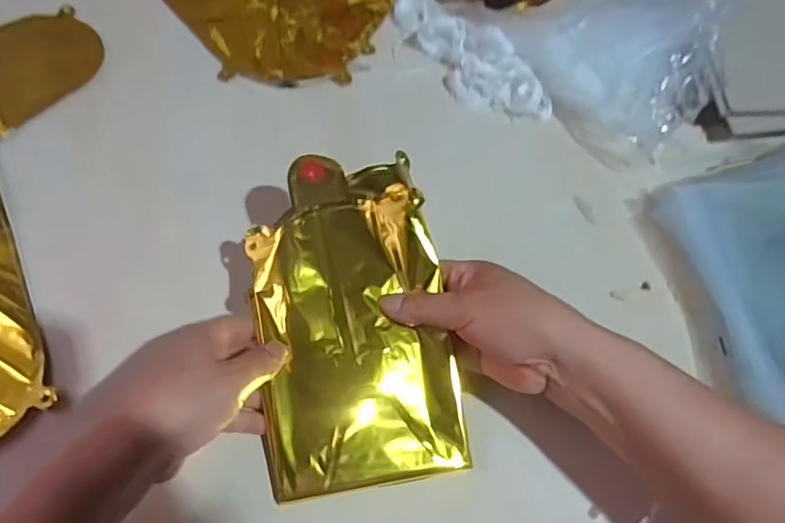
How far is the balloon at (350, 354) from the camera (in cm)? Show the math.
Edges: (319, 155), (374, 485)
Real span ≈ 22.4 cm
Apparent span = √((374 - 319)² + (485 - 155)²) = 335 px
Focal length ≈ 570 px
Depth = focal length · real span / apparent span = 570 · 22.4 / 335 = 38.1 cm
